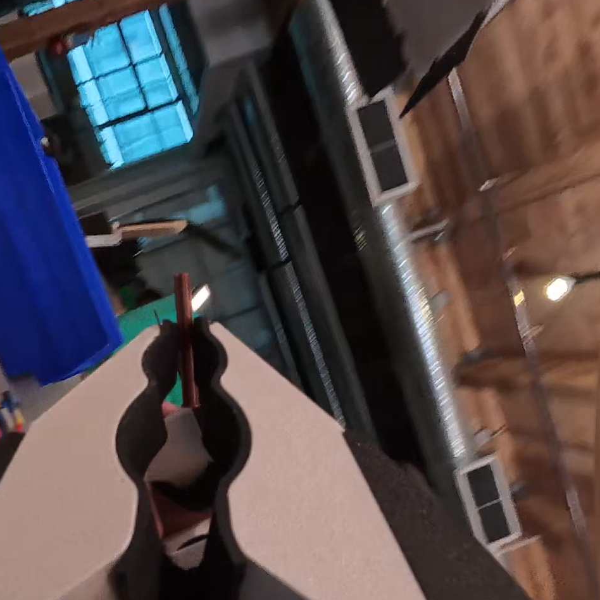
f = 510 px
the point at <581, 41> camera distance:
10.9 feet.
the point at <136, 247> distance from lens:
14.9 feet.
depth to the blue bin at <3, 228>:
1.4 feet.
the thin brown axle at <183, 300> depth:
0.5 feet.
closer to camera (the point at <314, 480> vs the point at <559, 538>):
The point at <314, 480>.
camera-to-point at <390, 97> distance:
12.8 feet.
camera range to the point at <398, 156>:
12.8 feet.
